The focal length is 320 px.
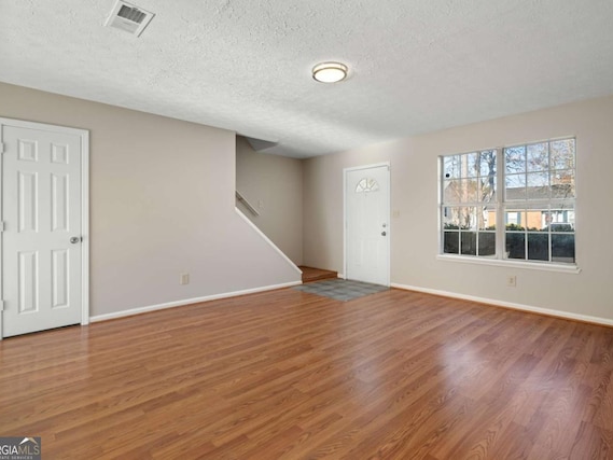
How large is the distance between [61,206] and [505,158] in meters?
5.41

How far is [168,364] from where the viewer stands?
102 inches

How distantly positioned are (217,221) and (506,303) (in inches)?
163

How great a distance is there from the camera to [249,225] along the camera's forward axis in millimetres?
5033

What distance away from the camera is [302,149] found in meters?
6.00

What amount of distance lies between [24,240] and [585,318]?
607cm

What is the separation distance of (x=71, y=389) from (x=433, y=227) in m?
4.53

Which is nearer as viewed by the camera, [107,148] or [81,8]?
[81,8]

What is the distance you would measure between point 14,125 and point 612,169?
6.19 meters

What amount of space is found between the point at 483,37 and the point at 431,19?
1.62ft

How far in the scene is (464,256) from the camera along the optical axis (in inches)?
178

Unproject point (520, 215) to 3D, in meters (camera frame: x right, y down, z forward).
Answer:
(2.81, -0.18, 4.07)

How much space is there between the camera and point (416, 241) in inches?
197

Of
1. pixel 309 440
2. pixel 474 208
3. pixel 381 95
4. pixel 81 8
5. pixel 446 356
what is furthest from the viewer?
pixel 474 208

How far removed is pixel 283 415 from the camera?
189cm

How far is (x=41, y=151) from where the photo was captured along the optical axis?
337cm

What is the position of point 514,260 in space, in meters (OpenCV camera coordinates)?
(2.75, 0.40, 4.10)

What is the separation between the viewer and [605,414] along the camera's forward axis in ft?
6.03

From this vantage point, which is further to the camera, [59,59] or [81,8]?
[59,59]

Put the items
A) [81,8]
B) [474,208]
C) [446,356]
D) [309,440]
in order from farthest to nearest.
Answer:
[474,208]
[446,356]
[81,8]
[309,440]

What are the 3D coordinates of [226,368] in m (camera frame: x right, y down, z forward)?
(-0.62, 1.08, 2.50)

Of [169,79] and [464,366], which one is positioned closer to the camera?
[464,366]

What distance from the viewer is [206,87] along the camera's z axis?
330 centimetres
